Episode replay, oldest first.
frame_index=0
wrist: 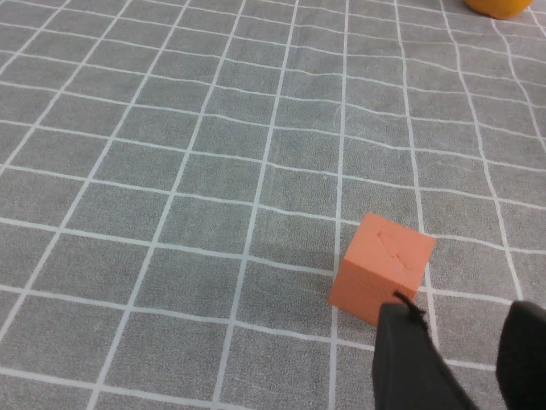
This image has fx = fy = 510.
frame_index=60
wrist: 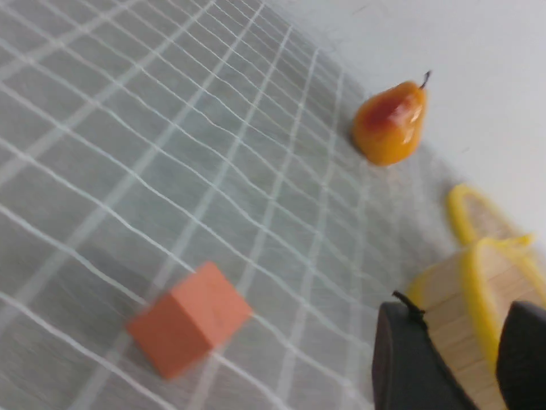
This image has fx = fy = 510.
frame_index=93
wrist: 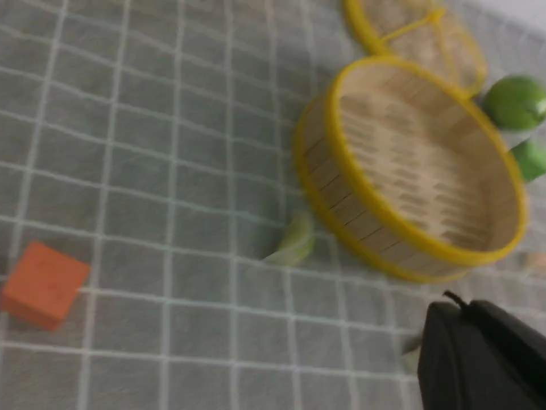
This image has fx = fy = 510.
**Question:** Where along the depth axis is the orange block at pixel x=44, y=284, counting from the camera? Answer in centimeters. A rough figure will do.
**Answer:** ~27 centimetres.

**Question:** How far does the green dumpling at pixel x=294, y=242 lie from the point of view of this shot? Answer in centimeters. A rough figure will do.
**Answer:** ~39 centimetres.

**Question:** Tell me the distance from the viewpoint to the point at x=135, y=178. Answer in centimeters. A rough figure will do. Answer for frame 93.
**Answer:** ~36 centimetres.

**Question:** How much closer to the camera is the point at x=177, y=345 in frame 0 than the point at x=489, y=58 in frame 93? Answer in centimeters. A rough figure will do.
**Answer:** 42 centimetres.

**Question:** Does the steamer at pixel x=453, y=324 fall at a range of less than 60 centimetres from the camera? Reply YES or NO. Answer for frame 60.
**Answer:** YES.

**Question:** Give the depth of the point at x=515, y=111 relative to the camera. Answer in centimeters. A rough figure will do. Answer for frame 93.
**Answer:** ~53 centimetres.

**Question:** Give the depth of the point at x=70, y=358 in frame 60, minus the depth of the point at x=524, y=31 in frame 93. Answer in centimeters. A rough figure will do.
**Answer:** -51 centimetres.

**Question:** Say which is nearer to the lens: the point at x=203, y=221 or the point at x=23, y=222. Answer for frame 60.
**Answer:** The point at x=23, y=222.

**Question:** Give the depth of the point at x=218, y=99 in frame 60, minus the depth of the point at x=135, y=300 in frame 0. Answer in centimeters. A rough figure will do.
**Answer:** 22 centimetres.

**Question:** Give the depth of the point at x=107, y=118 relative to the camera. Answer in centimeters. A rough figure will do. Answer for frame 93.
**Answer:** ~37 centimetres.

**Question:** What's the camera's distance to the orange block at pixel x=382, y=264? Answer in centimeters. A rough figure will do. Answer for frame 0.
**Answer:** ~22 centimetres.

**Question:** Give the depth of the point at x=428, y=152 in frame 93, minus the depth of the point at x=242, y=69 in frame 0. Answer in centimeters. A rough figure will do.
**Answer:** 8 centimetres.

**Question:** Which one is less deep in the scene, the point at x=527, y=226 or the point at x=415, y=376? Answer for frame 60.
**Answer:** The point at x=415, y=376.

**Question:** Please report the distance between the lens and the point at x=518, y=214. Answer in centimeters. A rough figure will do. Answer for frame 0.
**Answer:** ~31 centimetres.

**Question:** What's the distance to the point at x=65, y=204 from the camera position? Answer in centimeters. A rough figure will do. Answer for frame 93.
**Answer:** ~33 centimetres.

